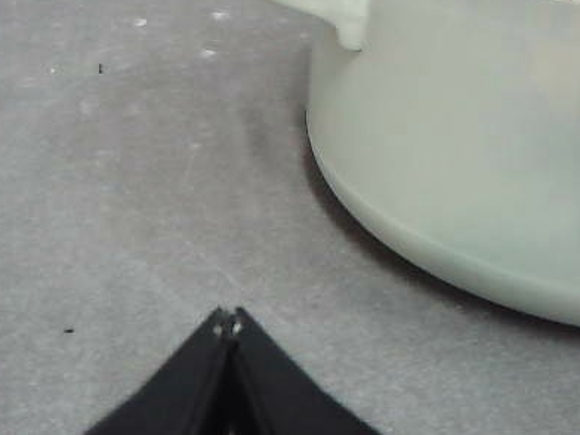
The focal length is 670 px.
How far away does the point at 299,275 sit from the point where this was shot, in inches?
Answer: ~11.7 inches
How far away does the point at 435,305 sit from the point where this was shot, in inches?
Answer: ~11.2 inches
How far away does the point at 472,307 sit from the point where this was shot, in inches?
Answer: ~11.1 inches
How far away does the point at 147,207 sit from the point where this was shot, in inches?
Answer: ~13.2 inches
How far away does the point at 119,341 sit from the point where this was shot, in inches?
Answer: ~10.4 inches
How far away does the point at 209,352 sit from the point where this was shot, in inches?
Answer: ~4.2 inches
